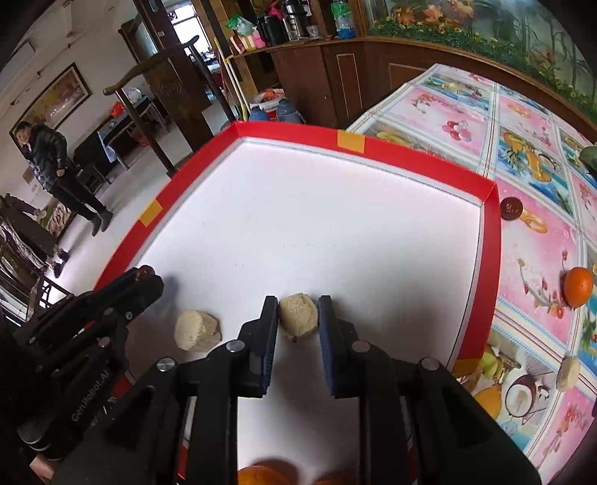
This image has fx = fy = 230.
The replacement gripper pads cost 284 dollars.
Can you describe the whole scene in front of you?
A black two-jawed gripper is over a white surface with a red border, with a pale chunk between its jaws and another lying to the left. The surface sits on a table with a colourful fruit-and-flower covering, where an orange fruit and a few small items lie. In the background are a wooden cabinet, chairs and a person in dark clothes standing on a pale floor.
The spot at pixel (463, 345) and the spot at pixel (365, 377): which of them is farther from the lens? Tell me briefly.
The spot at pixel (463, 345) is further away.
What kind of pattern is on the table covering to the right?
Fruit and flower pictures in squares
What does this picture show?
It shows a black gripper with a pale chunk between its jaws over a white, red-bordered surface on a patterned table in a room.
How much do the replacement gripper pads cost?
The replacement gripper pads cost 284 dollars.
